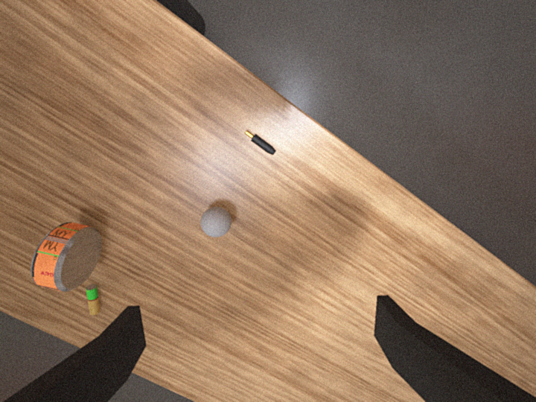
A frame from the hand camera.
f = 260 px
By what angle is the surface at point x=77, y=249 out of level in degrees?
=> 90
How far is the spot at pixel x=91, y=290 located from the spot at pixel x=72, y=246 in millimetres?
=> 123
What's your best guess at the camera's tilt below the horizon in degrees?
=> 69
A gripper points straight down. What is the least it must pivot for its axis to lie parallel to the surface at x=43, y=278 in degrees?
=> 86
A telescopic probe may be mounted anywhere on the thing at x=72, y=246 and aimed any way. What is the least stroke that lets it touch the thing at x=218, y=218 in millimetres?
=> 146
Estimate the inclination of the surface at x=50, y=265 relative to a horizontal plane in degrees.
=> 21
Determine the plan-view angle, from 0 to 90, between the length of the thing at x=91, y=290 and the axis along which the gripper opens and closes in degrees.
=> 81
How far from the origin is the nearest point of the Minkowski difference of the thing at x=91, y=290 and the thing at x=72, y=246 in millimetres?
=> 43
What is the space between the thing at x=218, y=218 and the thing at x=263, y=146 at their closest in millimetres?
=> 92
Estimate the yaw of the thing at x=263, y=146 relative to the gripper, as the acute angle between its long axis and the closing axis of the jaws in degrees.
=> 38
